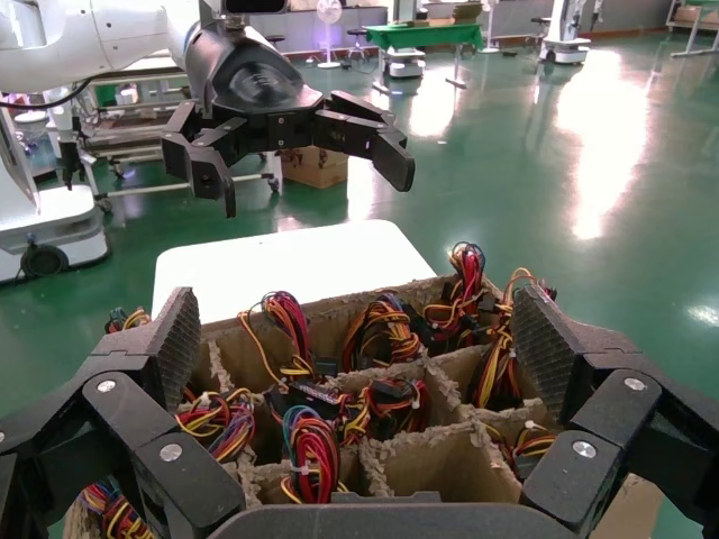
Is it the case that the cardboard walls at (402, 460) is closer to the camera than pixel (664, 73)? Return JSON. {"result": true}
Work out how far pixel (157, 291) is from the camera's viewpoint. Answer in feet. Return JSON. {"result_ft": 3.1}
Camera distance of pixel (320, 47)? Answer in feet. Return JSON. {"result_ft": 22.3}
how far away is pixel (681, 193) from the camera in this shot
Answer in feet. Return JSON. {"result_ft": 10.2}
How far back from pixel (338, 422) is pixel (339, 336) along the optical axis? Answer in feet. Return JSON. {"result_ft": 0.5}
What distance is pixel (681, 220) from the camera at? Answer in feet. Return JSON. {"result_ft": 9.2}
